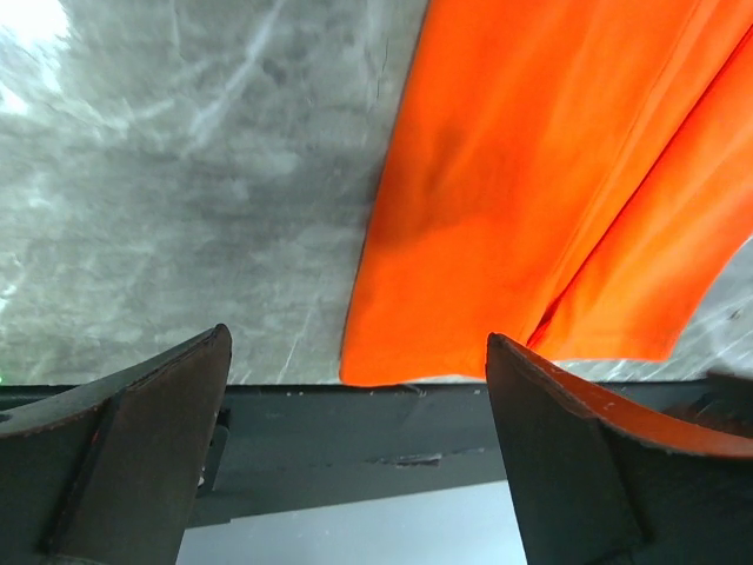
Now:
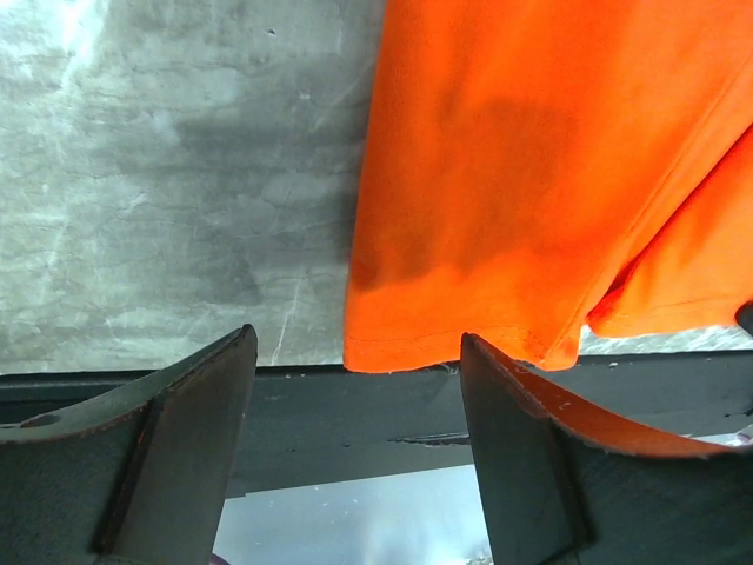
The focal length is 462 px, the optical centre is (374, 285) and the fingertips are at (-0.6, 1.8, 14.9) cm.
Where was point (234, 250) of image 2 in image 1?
[268, 280]
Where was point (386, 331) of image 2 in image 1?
[375, 350]
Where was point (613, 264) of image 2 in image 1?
[543, 299]
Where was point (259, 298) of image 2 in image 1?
[278, 321]
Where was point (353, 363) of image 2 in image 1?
[347, 377]
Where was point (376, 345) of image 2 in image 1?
[367, 361]
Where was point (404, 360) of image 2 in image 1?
[387, 376]
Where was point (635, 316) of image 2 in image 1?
[561, 342]
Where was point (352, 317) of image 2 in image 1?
[350, 337]
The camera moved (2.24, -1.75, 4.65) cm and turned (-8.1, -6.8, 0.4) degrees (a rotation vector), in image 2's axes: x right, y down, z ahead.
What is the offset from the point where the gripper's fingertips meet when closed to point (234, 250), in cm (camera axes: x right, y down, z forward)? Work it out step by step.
Match in image 1: (268, 280)
Lens distortion: small
Corrected for the turn = (268, 280) rotated by (8.1, 6.8, -0.4) degrees = (323, 215)
Parallax in x = 323 − 234 = 89 px
Pixels from centre = 323 − 374 = -51 px
Depth = (focal length × move right − pixels from centre × move ahead) ÷ parallax = (462 × 2.24 − (-51) × 4.65) ÷ 89 = (1034.88 − (-237.15)) ÷ 89 = 1272.03 ÷ 89 = 14.3 cm
Right of the camera = (x − centre x) × depth ÷ focal length = (234 − 374) × 14.3 ÷ 462 = -4.3 cm
Down from the camera = (y − centre y) × depth ÷ focal length = (250 − 285) × 14.3 ÷ 462 = -1.1 cm
Offset = (right, down, depth) − fingertips = (-4.3, -1.1, 14.3) − (-0.6, 1.8, 14.9) = (-3.7, -2.9, -0.6) cm
Would closing now pinch that exact spot? no
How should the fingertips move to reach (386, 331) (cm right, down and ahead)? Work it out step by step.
Match in image 1: (375, 350)
Lens distortion: small
Corrected for the turn = (375, 350) rotated by (8.1, 6.8, -0.4) degrees = (430, 284)
Parallax in y = 284 − 331 = -47 px
Pixels from centre = 284 − 285 = -1 px
Depth = (focal length × move down − pixels from centre × move ahead) ÷ parallax = (462 × (-1.75) − (-1) × 4.65) ÷ (-47) = (-808.5 − (-4.65)) ÷ (-47) = -803.85 ÷ (-47) = 17.1 cm
Right of the camera = (x − centre x) × depth ÷ focal length = (386 − 374) × 17.1 ÷ 462 = 0.4 cm
Down from the camera = (y − centre y) × depth ÷ focal length = (331 − 285) × 17.1 ÷ 462 = 1.7 cm
Offset = (right, down, depth) − fingertips = (0.4, 1.7, 17.1) − (-0.6, 1.8, 14.9) = (1.0, -0.1, 2.2) cm
Would closing now pinch that exact spot? maybe
